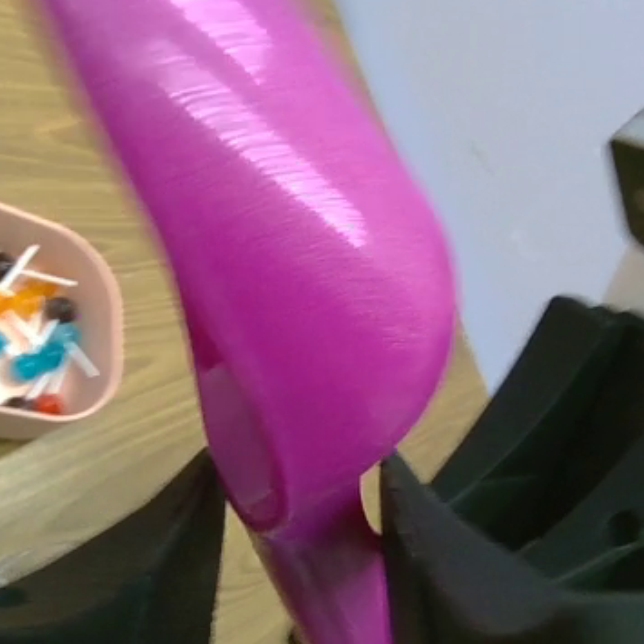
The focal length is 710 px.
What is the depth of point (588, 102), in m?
0.700
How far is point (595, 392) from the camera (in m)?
0.201
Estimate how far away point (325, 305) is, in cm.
9.5
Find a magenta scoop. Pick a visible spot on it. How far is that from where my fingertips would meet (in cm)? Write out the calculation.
Where the fingertips would meet: pixel (299, 466), depth ~ 14.9 cm
Magenta scoop: pixel (302, 240), depth ~ 9.0 cm
Forward = object depth - fingertip depth = 9.0 - 14.9 = -5.9 cm
Right of the fingertips ~ 0.3 cm
Down from the fingertips ~ -3.6 cm
Straight-line distance = sqrt(forward**2 + right**2 + down**2) = sqrt((-5.9)**2 + 0.3**2 + (-3.6)**2) = 6.9 cm
